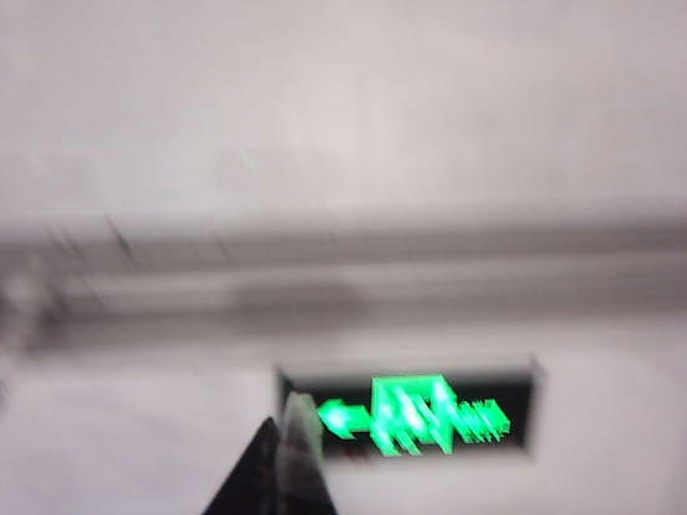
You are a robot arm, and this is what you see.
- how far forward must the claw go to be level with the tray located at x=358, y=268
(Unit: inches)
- The tray located at x=358, y=268: 9.9 in.
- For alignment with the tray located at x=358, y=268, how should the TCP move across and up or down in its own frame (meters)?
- Move the gripper 0.026 m to the right and 0.153 m down.
